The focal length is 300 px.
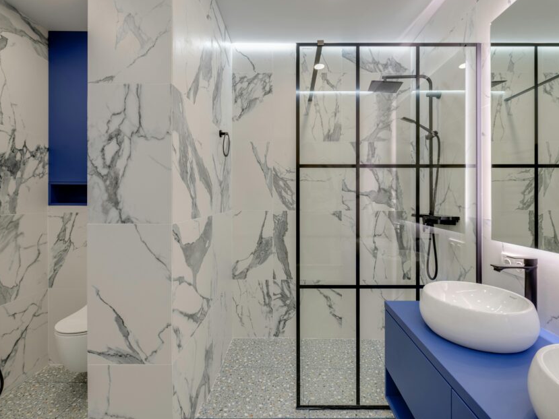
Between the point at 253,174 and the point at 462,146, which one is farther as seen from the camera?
the point at 253,174

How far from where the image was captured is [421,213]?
1.71 metres

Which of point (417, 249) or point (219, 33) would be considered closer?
point (417, 249)

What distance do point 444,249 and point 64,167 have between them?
2.76 meters

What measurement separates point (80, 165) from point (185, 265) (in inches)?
59.8

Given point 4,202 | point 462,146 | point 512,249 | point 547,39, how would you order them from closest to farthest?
point 547,39 < point 512,249 < point 462,146 < point 4,202

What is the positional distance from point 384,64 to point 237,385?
2.17 m

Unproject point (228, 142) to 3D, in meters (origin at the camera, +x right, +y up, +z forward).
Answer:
(-0.41, 0.54, 2.36)

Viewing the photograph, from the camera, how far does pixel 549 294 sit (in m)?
1.16

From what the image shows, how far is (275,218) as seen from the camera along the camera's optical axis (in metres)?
2.49

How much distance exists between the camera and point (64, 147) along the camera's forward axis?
233 cm

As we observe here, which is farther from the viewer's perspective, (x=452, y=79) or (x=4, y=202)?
(x=4, y=202)

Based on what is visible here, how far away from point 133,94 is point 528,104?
167cm

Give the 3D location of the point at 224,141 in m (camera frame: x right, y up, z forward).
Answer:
(-0.43, 0.53, 2.29)

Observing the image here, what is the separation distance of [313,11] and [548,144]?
166 centimetres

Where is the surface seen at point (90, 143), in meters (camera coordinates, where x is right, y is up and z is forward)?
(-0.83, 0.29, 1.31)

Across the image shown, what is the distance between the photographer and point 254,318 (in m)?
2.49

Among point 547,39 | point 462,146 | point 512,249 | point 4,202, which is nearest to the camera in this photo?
point 547,39

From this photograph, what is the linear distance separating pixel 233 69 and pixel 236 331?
2.23 metres

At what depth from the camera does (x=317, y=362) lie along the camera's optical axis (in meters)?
1.74

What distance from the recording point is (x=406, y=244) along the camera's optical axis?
1.72 metres

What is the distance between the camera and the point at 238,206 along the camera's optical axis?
2.55 m

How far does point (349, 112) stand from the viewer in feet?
5.45
